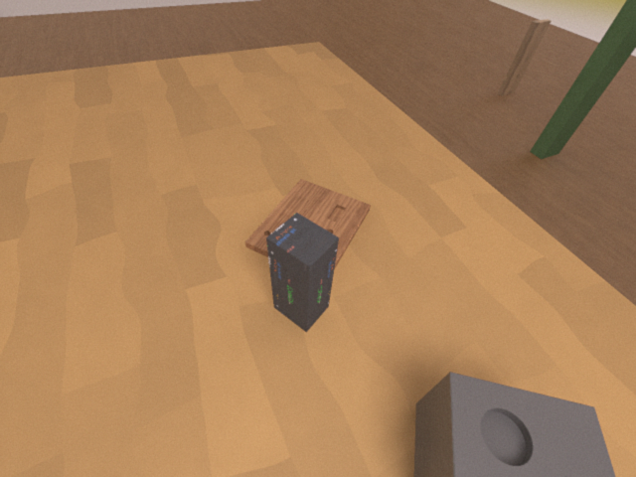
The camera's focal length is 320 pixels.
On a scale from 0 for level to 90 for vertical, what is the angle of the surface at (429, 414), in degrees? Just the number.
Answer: 90
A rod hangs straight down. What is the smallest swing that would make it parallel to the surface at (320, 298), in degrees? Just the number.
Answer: 0
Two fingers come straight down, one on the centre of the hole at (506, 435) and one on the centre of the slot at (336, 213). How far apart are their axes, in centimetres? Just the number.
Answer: 23
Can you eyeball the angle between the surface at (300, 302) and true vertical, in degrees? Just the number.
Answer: 0
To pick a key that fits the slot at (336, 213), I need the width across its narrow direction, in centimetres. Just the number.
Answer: 1
